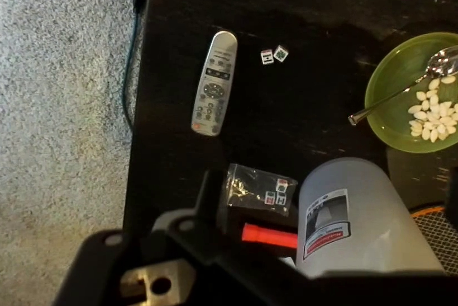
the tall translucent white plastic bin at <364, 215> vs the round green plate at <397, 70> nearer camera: tall translucent white plastic bin
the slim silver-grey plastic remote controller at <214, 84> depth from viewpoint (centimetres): 59.4
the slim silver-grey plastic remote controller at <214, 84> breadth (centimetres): 4.8
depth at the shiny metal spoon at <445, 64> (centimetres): 58.0
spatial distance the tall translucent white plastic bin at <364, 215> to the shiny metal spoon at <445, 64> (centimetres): 25.6
